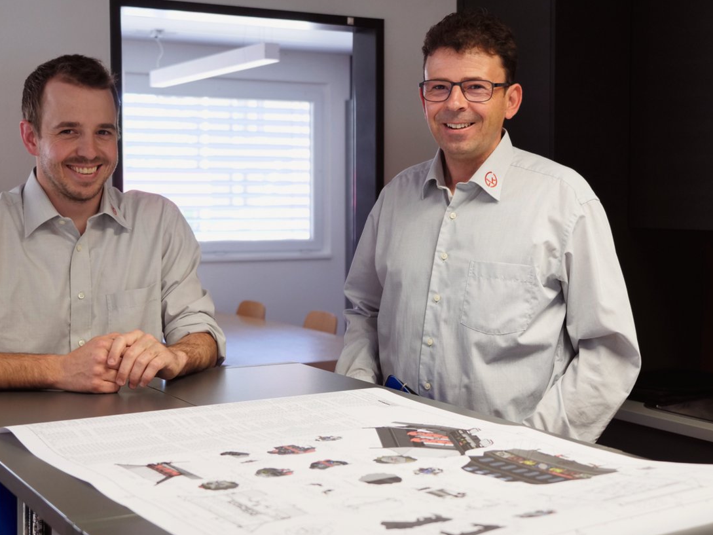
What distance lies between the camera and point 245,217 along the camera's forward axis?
7837mm

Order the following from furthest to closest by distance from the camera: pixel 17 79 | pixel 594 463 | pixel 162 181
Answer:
pixel 162 181 → pixel 17 79 → pixel 594 463

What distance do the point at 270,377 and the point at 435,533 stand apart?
101cm

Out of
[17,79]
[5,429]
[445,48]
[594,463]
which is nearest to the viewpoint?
[594,463]

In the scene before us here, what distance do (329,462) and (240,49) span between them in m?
4.61

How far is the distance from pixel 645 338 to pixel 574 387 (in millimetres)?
1474

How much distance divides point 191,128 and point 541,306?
238 inches

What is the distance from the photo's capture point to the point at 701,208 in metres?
2.84

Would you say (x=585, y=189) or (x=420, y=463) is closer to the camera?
(x=420, y=463)

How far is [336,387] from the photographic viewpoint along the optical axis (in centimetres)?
166

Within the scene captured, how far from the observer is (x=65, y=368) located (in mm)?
1639

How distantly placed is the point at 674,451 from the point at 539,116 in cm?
114

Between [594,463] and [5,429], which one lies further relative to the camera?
[5,429]

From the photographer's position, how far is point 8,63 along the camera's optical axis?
2.90 meters

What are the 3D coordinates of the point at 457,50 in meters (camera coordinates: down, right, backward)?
(-0.47, 0.22, -1.89)

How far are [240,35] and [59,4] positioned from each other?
167 inches

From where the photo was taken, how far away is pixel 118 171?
3111mm

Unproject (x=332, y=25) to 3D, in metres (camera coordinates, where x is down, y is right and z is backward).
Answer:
(-0.93, -0.09, -3.38)

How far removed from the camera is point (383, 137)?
3502 millimetres

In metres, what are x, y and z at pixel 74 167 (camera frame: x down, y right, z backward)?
(-0.23, -0.66, -2.08)

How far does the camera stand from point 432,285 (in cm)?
200

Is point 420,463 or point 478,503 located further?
point 420,463

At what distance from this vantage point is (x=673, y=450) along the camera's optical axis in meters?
2.60
